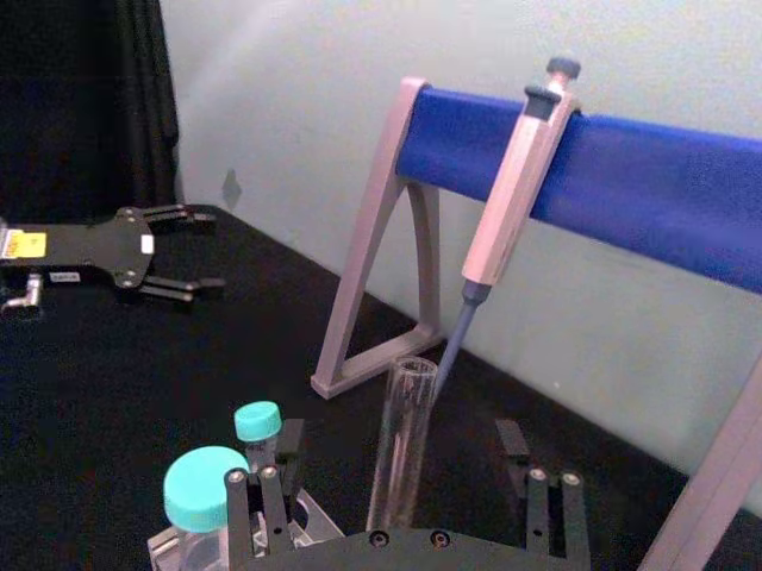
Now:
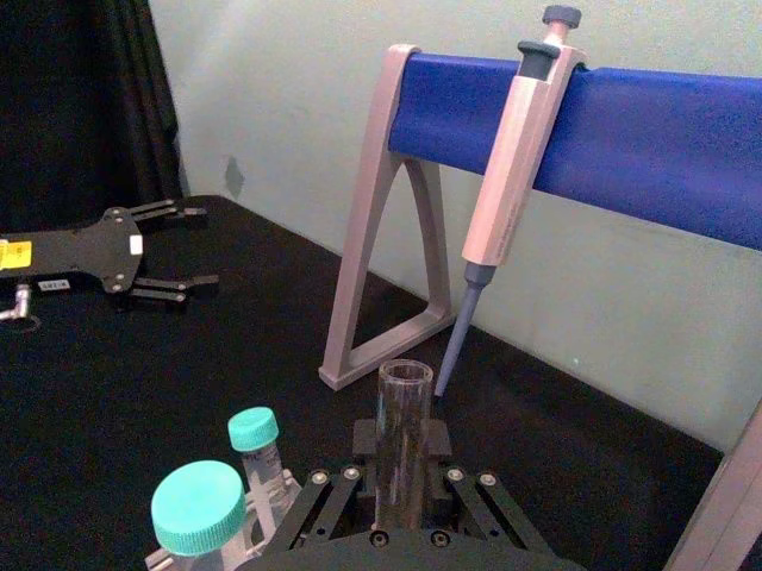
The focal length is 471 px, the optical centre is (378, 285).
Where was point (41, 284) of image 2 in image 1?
[52, 275]
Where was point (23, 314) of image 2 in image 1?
[33, 302]
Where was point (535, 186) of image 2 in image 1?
[531, 215]
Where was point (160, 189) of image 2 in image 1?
[155, 195]
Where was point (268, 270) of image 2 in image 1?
[262, 281]
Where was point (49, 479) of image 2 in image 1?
[40, 470]
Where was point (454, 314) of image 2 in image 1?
[441, 333]
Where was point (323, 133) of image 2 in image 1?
[325, 153]
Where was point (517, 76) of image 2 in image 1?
[521, 116]
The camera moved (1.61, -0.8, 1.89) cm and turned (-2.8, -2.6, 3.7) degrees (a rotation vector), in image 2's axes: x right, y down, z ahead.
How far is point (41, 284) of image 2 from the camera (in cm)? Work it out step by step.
In image 1: (52, 275)
Lens distortion: small
Without the rotation = (52, 275) rotated by (2.8, 2.6, -3.7) degrees = (82, 272)
Disparity in x = 82 - 41 = 41 px
Pixels from centre = 82 - 378 = -296 px
Depth = (focal length · move right - pixels from centre · move ahead) / disparity = (471 · 1.61 - (-296) · 1.89) / 41 = (758.31 - (-559.44)) / 41 = 1317.75 / 41 = 32.1 cm
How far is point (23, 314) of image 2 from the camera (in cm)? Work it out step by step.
In image 1: (33, 302)
Lens distortion: small
Without the rotation = (33, 302) rotated by (2.8, 2.6, -3.7) degrees = (66, 300)
Disparity in x = 66 - 23 = 43 px
Pixels from centre = 66 - 378 = -312 px
Depth = (focal length · move right - pixels from centre · move ahead) / disparity = (471 · 1.61 - (-312) · 1.89) / 43 = (758.31 - (-589.68)) / 43 = 1347.99 / 43 = 31.3 cm
